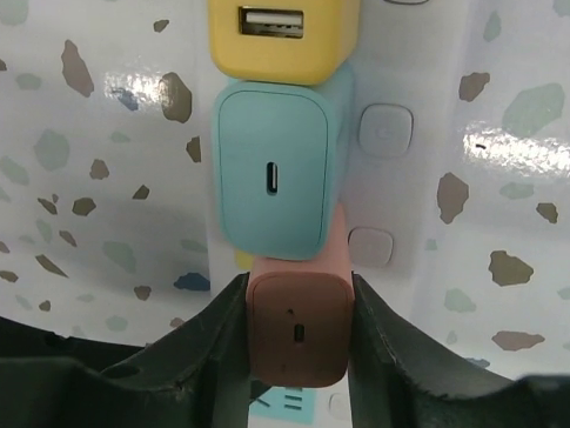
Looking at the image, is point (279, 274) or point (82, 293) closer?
point (279, 274)

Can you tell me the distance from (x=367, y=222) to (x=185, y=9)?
99 millimetres

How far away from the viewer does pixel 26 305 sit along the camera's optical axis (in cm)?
25.9

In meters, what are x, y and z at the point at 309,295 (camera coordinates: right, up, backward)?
(0.006, -0.021, -0.117)

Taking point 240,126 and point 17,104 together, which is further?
point 17,104

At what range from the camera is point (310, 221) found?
4.27 inches

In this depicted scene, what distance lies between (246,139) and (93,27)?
0.359 ft

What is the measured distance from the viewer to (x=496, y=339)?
0.200 metres

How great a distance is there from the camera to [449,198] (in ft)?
0.569

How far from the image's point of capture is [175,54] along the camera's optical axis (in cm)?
17.1

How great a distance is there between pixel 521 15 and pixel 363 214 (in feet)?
0.267

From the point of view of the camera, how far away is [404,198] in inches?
6.56

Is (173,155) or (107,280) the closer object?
(173,155)

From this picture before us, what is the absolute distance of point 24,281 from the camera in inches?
9.85

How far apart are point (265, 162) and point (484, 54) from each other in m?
0.092

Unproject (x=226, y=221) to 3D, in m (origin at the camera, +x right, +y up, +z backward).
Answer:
(-0.014, -0.002, -0.112)

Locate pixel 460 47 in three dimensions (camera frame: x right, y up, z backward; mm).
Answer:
(53, 50, -139)

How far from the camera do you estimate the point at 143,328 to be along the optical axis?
0.811 feet

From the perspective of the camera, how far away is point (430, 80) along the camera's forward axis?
0.144 meters

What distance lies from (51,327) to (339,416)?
0.171 m

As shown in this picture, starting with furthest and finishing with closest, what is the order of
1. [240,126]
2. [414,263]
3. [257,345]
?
[414,263] > [257,345] > [240,126]

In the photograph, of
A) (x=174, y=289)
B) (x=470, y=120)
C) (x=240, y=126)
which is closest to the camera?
(x=240, y=126)

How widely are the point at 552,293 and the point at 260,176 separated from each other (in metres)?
0.145
